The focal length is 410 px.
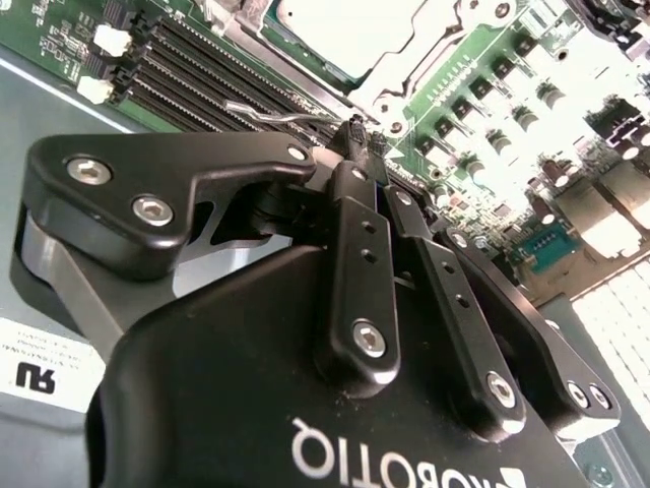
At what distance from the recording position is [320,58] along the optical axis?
0.15 meters

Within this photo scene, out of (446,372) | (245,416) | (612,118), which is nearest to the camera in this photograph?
(245,416)

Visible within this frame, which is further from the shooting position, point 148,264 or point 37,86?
point 37,86

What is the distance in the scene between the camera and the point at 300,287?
0.08 metres

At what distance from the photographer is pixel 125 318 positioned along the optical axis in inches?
2.73

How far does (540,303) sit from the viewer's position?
0.21 meters

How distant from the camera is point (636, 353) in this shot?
16.3 cm

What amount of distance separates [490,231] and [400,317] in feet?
0.46

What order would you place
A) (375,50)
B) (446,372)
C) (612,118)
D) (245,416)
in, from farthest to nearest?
(612,118) > (375,50) > (446,372) > (245,416)

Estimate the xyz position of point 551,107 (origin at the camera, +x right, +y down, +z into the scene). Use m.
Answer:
(0.092, -0.054, 0.160)

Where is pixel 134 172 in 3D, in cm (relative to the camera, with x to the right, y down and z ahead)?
(-3.8, -1.4, 8.2)

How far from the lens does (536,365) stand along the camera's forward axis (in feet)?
0.32

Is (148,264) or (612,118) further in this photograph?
(612,118)

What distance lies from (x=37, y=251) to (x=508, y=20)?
6.38 inches

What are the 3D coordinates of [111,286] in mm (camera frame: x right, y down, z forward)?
(-39, 8, 73)

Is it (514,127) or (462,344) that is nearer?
(462,344)

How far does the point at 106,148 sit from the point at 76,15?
9.6 centimetres

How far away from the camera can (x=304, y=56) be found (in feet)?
0.50

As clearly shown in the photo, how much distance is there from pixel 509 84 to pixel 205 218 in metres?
0.13

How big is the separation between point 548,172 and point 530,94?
4.0 cm

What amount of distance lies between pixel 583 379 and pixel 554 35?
124 millimetres

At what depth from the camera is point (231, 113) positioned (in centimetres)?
16.5

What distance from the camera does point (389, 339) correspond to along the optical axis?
0.241 ft
